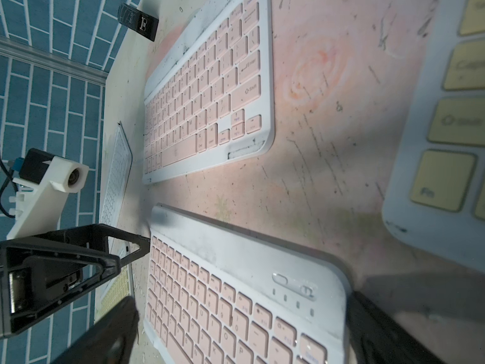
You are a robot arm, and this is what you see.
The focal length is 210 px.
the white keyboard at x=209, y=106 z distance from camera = 195 mm
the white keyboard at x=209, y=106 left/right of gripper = left
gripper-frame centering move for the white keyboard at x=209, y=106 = 26 mm to the left; 57 mm up
